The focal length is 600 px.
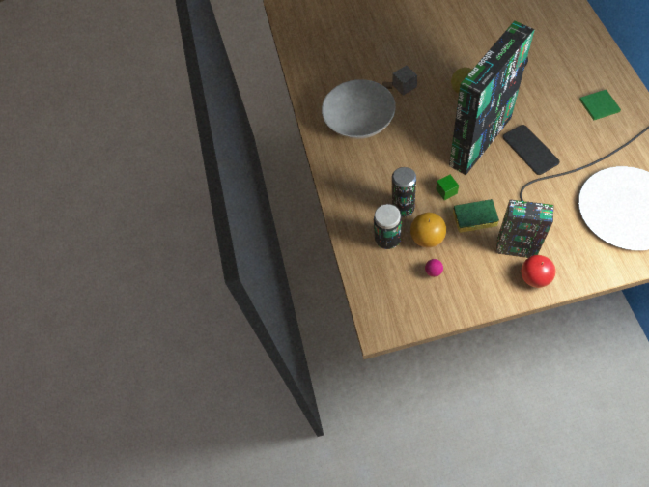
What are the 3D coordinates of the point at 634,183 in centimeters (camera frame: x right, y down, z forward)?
(71.6, -13.9, 137.0)

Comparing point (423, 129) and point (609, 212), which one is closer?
point (609, 212)

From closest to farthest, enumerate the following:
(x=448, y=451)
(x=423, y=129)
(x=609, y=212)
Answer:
(x=609, y=212)
(x=423, y=129)
(x=448, y=451)

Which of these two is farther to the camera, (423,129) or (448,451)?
(448,451)

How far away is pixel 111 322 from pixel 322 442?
817mm

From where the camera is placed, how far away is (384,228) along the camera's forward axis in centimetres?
128.0

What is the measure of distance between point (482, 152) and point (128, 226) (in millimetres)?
1339

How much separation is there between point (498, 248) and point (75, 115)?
1907mm

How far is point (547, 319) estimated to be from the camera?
1877 millimetres

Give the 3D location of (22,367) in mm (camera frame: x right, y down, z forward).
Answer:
(-986, 406, 1983)

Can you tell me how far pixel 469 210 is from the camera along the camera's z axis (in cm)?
135.8

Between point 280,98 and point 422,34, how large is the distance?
2.871 feet

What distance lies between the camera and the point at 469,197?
1.406 m

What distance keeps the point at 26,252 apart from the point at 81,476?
2.779 feet

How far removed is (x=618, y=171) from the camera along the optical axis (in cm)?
138.0

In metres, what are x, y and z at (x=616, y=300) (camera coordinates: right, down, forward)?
(0.925, 0.179, 1.883)

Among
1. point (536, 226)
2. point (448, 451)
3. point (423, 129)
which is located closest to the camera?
point (536, 226)

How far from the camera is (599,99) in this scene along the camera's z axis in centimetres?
149.1

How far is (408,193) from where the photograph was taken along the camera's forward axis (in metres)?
1.309

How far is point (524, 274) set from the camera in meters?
1.256

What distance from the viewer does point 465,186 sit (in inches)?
55.99

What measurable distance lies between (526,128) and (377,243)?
19.22 inches
